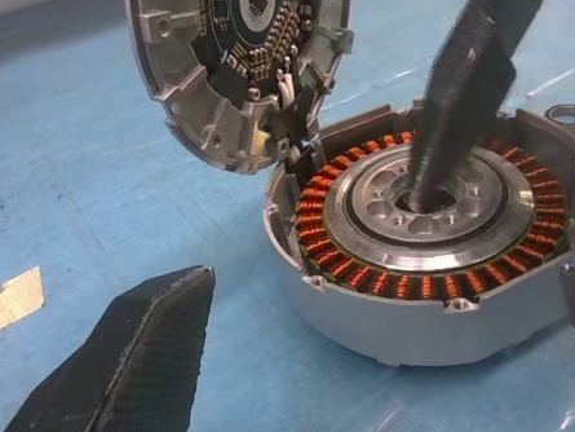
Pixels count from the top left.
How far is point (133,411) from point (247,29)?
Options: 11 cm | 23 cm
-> 11 cm
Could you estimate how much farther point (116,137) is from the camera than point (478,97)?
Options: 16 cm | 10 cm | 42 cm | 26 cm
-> 16 cm
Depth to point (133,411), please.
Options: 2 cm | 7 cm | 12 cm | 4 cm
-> 7 cm
